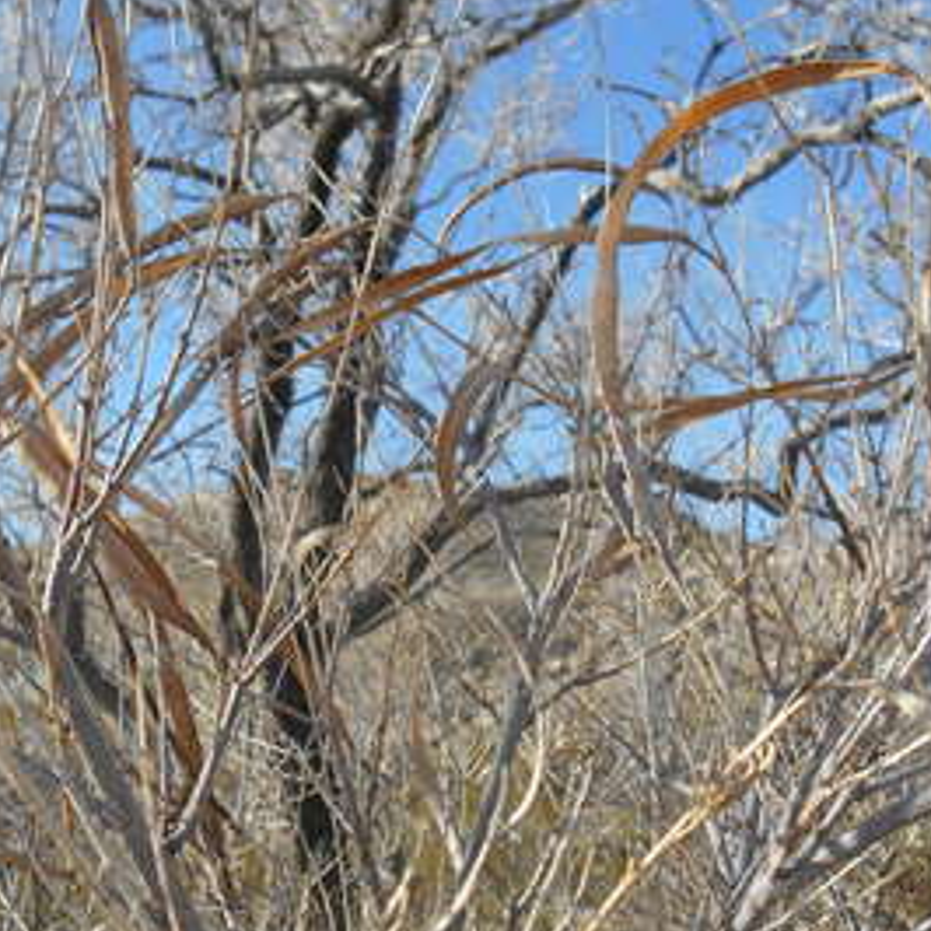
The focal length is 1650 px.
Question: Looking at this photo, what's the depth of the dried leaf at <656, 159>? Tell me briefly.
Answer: About 18.6 inches from the camera.

